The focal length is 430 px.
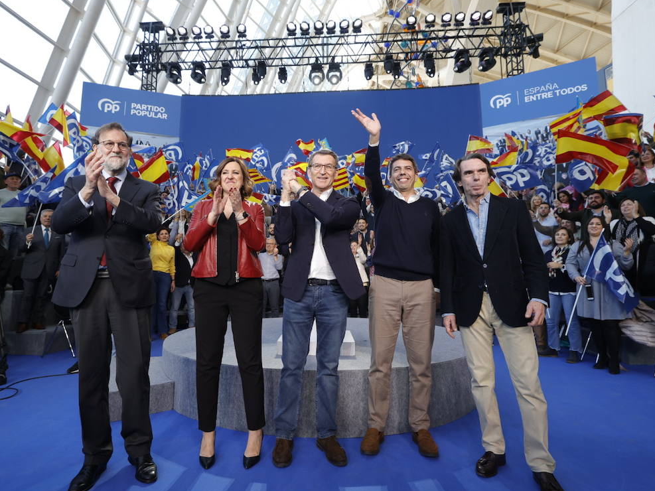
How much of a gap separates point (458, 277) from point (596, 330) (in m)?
3.12

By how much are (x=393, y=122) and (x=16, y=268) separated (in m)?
9.58

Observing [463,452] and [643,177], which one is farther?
[643,177]

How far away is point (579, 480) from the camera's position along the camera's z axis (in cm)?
233

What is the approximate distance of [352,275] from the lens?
2.48 meters

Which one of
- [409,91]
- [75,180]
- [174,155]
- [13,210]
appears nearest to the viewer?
[75,180]

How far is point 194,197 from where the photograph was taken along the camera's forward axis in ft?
20.1

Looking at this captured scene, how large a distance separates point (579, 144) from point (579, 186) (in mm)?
772

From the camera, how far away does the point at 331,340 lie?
8.22ft

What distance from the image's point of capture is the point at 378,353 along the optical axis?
2598 millimetres

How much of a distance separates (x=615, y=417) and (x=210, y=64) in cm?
1346

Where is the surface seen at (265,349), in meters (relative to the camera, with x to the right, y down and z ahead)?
(-0.49, 0.81, 3.36)

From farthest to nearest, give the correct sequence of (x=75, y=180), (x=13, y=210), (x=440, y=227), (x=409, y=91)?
1. (x=409, y=91)
2. (x=13, y=210)
3. (x=440, y=227)
4. (x=75, y=180)

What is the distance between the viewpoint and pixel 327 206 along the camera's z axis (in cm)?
236

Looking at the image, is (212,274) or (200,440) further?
(200,440)

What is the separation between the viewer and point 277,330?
4.12 meters

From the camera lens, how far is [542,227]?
6196mm

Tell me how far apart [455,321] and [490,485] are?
0.82 m

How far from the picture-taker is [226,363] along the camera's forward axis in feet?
9.37

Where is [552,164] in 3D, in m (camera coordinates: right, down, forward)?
(3.91, -1.43, 7.64)

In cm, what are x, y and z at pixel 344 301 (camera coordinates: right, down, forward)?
(9, 32, 251)

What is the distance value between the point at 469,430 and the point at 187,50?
12625 millimetres

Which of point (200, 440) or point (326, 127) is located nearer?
point (200, 440)
